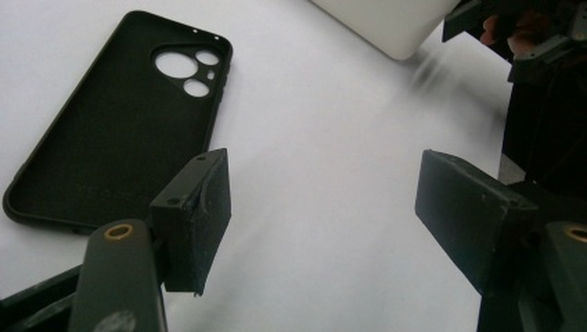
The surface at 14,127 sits 15.5 cm from the camera.
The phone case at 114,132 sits 17.1 cm from the camera.
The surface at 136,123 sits 17.9 cm from the camera.
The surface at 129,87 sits 19.1 cm from the camera.
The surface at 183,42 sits 22.9 cm from the camera.
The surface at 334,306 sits 16.5 cm from the camera.
